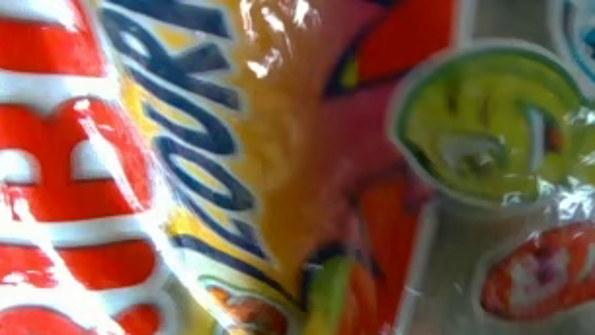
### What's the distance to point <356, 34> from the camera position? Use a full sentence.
The z-distance from the camera to point <356, 34> is 71 millimetres.

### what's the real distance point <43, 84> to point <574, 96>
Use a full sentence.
The estimated distance from point <574, 96> to point <43, 84> is 63 millimetres.

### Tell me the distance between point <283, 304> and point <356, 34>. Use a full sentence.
The distance separating point <283, 304> and point <356, 34> is roughly 36 millimetres.

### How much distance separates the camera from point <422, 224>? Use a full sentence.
In this image, the depth of point <422, 224> is roughly 75 millimetres.

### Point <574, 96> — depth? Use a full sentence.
From the viewpoint of this photo, point <574, 96> is 68 millimetres away.

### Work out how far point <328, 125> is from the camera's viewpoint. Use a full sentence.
From where the picture was taken, point <328, 125> is about 75 millimetres away.

